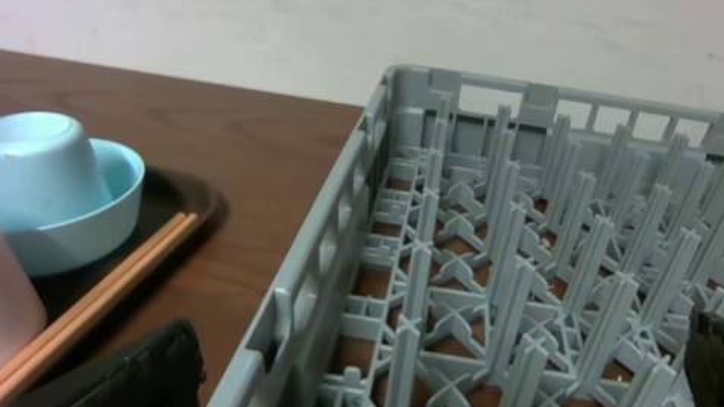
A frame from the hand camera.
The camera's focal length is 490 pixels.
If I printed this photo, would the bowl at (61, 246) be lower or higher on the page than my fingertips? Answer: In the photo, the bowl at (61, 246) appears higher than the fingertips.
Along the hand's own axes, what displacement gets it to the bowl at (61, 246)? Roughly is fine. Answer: It's 23 cm to the left, 9 cm down and 18 cm forward.
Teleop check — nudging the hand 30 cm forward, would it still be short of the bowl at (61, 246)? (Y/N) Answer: N
